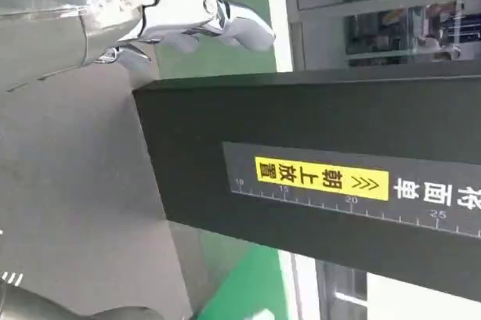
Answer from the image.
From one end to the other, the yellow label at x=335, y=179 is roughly 9.1 cm.
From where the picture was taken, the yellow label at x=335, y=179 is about 23.3 cm away.
